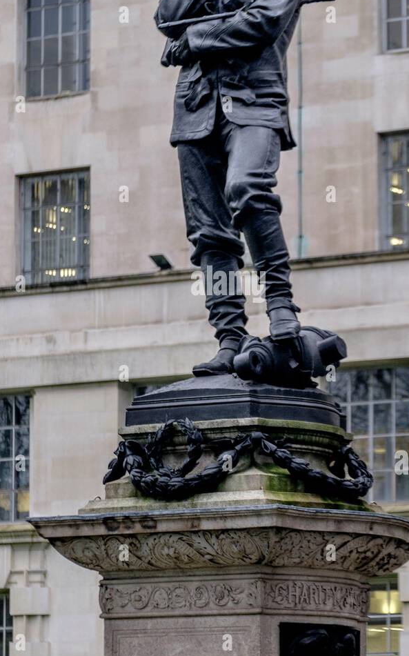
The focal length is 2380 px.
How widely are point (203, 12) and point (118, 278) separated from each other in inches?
999

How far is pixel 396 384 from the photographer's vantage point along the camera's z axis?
1571 inches

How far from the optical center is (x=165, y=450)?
53.2 ft

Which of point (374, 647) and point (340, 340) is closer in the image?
point (340, 340)

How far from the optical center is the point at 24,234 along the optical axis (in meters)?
44.2

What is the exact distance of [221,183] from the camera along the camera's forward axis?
1724cm

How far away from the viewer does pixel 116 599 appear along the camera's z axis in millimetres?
16203

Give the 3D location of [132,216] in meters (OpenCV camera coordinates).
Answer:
(-1.29, -1.99, 42.76)

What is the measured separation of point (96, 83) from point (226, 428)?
2818 centimetres

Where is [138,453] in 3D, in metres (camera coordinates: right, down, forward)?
(-0.45, 0.86, 16.34)

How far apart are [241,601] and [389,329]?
2437 cm

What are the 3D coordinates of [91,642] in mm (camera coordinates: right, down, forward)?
(-1947, 5415, 41110)

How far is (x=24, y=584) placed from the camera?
42150 millimetres

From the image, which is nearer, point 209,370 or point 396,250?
point 209,370

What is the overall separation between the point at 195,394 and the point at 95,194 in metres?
27.0

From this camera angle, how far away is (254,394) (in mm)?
16250

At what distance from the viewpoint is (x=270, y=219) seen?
16.8 meters

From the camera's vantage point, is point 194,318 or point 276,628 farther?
point 194,318

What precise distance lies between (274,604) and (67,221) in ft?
93.2

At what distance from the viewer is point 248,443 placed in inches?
624

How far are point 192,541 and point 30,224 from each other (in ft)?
94.7
